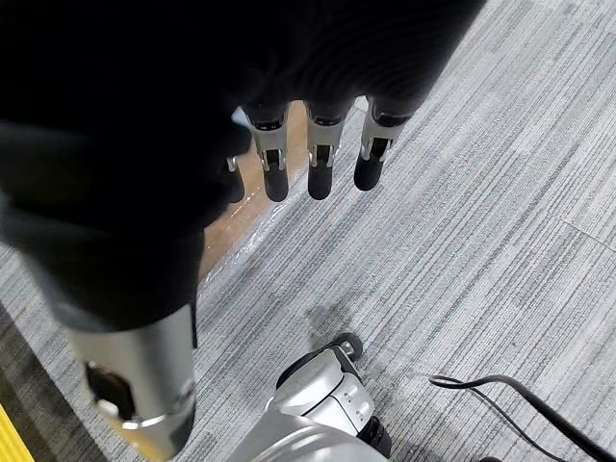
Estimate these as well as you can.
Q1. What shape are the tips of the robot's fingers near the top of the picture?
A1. They are rounded, like the ends of small capsules.

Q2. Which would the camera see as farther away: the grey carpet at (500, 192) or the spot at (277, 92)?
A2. the grey carpet at (500, 192)

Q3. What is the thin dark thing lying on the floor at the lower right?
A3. It looks like a black cable.

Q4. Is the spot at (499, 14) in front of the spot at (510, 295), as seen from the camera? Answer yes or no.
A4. no

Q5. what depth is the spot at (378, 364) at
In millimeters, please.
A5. 520mm

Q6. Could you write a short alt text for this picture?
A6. A black and silver robot hand reaches over a grey striped floor, with a white and black mechanical part below it.

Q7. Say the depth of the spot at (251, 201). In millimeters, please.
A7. 605mm

